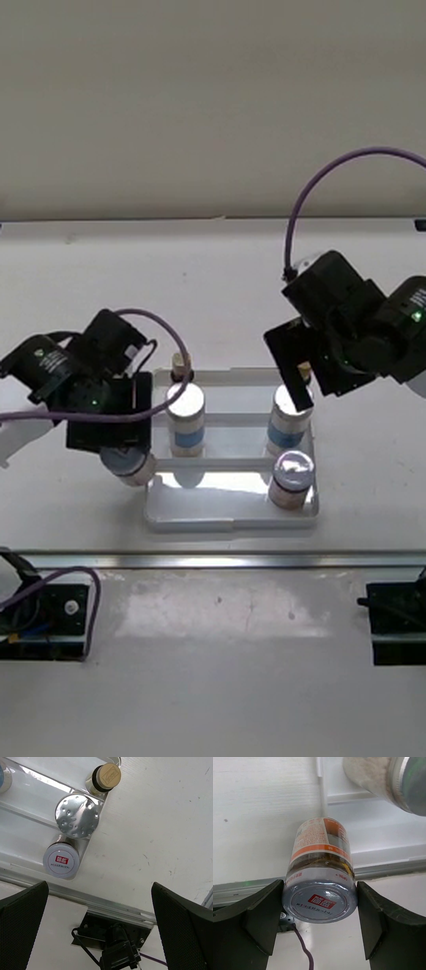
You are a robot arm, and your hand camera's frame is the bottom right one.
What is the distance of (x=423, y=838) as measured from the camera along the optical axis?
12.11 inches

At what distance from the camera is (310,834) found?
0.526ft

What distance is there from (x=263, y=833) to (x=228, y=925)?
9.06 inches

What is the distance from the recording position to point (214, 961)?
0.06 meters

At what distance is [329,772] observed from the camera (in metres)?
0.23

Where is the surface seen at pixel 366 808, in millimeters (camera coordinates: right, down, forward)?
(73, -86, 268)

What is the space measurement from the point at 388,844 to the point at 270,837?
0.20m

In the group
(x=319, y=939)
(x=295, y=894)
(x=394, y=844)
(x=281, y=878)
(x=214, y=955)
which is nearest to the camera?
(x=214, y=955)

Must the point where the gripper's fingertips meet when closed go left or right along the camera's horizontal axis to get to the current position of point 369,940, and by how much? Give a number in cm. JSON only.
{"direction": "right", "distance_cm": 2.9}

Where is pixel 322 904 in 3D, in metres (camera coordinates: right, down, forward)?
(0.003, 0.031, 0.131)

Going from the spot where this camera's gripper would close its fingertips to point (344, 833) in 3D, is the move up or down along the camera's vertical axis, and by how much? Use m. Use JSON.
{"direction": "up", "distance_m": 0.049}

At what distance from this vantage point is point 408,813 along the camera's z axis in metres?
0.28

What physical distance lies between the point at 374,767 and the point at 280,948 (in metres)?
0.44

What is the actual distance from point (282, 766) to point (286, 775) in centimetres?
1.2

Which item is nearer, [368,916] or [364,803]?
[368,916]

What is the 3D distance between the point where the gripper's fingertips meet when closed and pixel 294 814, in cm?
15.6

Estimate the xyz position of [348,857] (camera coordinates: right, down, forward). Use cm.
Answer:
(2.5, -0.5, 14.9)

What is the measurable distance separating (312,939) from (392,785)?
15.91 inches

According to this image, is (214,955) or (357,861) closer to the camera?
(214,955)

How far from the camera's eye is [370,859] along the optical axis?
293 millimetres

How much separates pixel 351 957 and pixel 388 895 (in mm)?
241

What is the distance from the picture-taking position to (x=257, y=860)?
30.4cm

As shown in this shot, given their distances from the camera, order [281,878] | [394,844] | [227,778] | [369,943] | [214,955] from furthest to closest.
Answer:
[281,878]
[394,844]
[227,778]
[369,943]
[214,955]

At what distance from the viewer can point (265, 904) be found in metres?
0.10

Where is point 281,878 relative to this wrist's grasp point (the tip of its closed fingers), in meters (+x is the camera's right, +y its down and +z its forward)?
(-0.072, 0.010, 0.181)

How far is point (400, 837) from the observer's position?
302 mm
